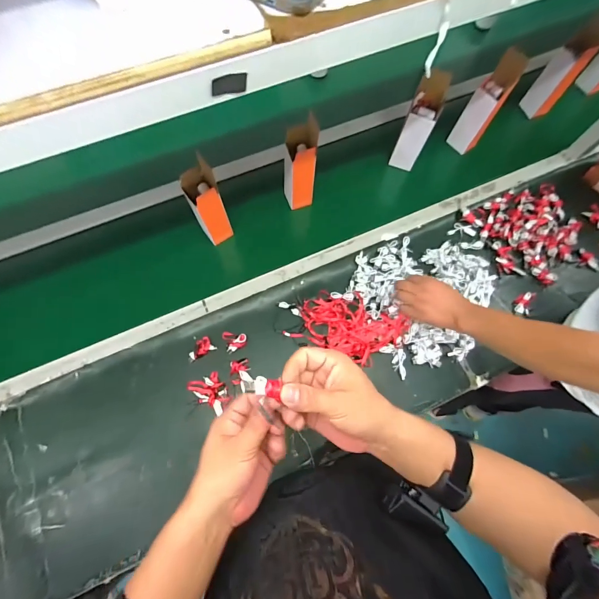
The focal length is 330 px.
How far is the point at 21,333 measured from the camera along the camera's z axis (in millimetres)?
1093

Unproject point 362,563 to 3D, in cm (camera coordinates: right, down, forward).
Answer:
(5.7, 23.9, 29.9)

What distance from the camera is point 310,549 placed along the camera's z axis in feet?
1.001

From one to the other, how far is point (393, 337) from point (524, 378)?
0.296 meters

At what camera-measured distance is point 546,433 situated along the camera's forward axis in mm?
1421

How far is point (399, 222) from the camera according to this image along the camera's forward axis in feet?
2.907

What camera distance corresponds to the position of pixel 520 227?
33.64 inches

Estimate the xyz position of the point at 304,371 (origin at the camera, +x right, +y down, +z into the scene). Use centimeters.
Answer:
(0.5, 7.6, 34.7)

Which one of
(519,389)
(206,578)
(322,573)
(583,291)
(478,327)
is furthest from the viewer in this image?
(583,291)

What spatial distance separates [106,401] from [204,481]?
1.685 feet

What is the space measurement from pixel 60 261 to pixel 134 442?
0.653 metres

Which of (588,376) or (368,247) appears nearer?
(588,376)

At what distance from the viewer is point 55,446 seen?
69.0cm

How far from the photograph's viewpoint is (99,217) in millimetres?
975

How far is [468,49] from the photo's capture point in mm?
1225

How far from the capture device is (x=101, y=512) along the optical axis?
0.652m

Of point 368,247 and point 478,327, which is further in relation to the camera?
point 368,247

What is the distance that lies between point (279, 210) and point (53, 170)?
2.352 feet

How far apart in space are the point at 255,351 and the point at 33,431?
19.49 inches

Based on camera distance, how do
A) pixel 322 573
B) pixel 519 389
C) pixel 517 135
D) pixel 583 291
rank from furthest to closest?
1. pixel 517 135
2. pixel 583 291
3. pixel 519 389
4. pixel 322 573

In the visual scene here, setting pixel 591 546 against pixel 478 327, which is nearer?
pixel 591 546

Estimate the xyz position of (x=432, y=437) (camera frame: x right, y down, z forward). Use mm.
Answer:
(134, 140, 334)

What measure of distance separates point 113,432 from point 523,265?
104.5 cm
